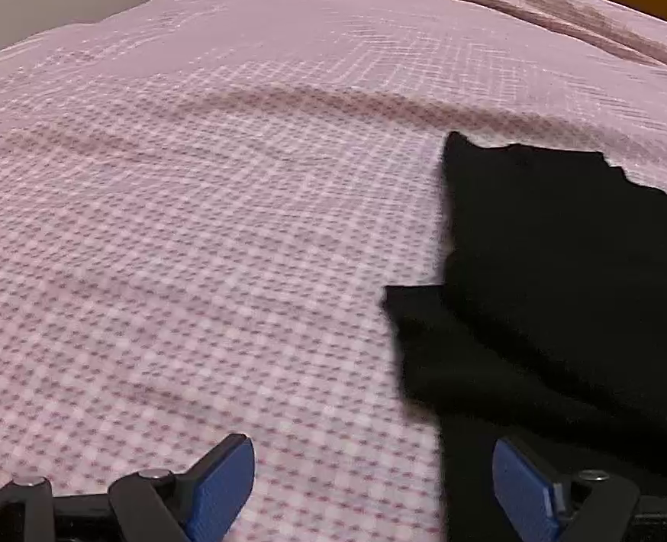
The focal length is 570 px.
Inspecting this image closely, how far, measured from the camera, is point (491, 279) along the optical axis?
265 millimetres

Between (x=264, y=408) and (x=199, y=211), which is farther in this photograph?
(x=199, y=211)

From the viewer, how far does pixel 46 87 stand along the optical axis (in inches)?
16.23

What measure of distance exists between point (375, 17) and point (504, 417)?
597 millimetres

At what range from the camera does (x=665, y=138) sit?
19.44 inches

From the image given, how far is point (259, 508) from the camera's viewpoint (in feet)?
0.601

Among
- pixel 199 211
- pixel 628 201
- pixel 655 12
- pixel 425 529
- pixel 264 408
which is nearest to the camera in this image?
pixel 425 529

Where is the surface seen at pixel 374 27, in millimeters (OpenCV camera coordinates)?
(44, -287, 630)

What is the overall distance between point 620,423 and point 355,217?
0.560 ft

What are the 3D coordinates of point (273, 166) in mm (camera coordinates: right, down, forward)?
(-38, -65, 353)

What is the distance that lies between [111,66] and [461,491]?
0.445 m

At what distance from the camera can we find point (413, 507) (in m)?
0.188

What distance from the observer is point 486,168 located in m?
0.373

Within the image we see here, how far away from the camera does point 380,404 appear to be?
219 mm

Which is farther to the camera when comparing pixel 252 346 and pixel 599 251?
pixel 599 251

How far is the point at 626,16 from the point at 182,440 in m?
1.094

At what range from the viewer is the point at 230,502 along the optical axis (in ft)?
0.399

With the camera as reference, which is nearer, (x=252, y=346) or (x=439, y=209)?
(x=252, y=346)

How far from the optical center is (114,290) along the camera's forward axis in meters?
0.246

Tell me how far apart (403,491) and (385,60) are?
1.465 feet

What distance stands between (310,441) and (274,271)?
9.3 centimetres

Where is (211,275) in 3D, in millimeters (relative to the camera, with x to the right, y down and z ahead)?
(-57, 2, 262)

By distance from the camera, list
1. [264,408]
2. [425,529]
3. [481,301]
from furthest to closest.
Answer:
1. [481,301]
2. [264,408]
3. [425,529]
